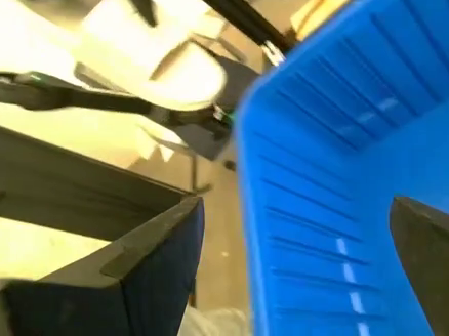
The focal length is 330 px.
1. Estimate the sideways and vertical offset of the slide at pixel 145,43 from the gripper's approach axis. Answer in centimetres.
12.3 centimetres left, 4.3 centimetres up.
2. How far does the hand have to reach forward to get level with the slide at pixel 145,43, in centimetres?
About 21.9 centimetres.
